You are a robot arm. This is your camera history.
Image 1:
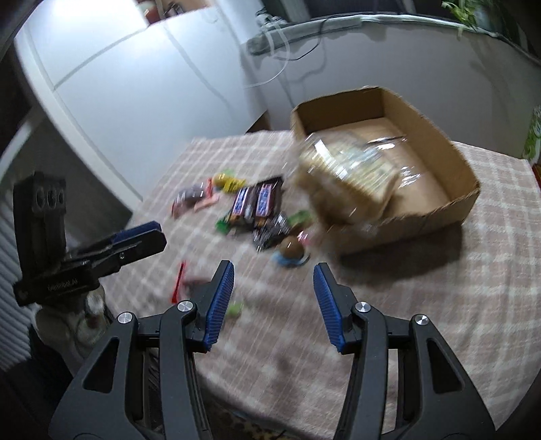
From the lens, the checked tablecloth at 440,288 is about 0.134 m away.
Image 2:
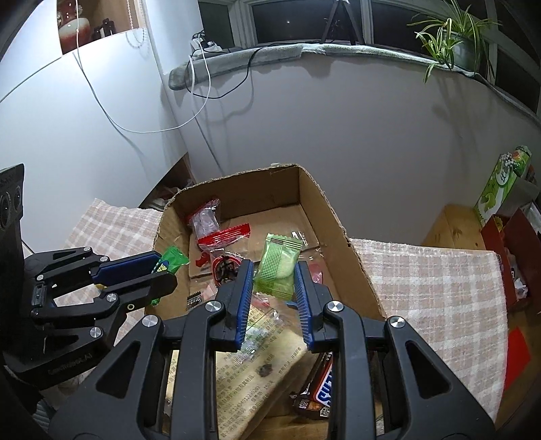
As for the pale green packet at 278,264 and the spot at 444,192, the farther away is the spot at 444,192.
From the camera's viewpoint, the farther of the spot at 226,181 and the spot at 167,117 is the spot at 167,117.
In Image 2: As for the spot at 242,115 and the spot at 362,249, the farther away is the spot at 242,115.
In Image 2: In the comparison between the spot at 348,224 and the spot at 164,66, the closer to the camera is the spot at 164,66.
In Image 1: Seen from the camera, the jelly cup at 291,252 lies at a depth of 0.206 m.
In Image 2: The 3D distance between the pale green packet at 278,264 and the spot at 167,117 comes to 0.671 m.
